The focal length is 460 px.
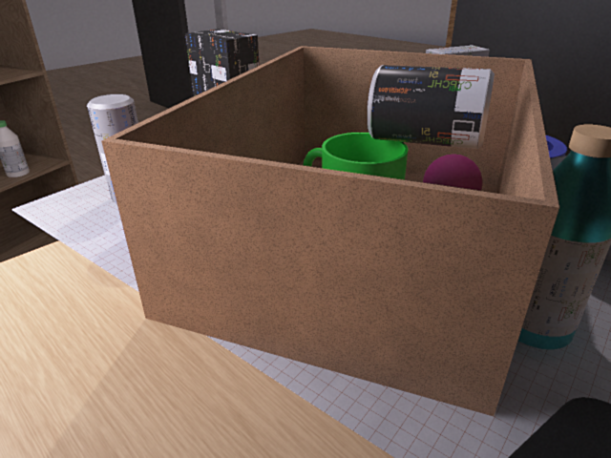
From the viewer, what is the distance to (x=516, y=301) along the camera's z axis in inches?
10.97

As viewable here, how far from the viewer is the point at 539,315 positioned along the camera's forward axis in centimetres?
37.1

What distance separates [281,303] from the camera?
35.1 centimetres

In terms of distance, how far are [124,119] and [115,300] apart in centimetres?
22.9

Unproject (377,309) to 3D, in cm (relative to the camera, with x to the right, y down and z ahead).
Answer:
(5.0, 5.6, 32.0)

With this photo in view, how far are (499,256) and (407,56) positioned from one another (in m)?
0.41

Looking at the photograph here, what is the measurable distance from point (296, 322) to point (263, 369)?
51mm

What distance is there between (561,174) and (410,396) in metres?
0.20

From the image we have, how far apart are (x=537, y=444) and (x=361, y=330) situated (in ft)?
0.44

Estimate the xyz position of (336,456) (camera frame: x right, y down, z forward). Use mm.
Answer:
(21, 151, 306)

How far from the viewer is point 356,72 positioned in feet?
2.09

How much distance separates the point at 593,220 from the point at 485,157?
1.076 feet

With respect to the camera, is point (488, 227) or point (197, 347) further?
point (197, 347)

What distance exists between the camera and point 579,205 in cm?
32.3

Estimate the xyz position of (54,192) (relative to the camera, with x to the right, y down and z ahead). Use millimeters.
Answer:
(-958, -141, 1769)

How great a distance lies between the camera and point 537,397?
34.4 centimetres

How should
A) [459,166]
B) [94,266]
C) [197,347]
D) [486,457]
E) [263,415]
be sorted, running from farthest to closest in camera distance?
[459,166]
[94,266]
[197,347]
[263,415]
[486,457]

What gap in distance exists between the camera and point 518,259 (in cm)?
26.5

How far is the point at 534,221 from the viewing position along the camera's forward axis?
251mm

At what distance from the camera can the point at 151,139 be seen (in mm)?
376

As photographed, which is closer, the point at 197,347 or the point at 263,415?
the point at 263,415

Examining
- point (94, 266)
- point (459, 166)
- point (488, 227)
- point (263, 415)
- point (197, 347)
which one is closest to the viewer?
point (488, 227)

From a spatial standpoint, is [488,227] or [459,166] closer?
[488,227]
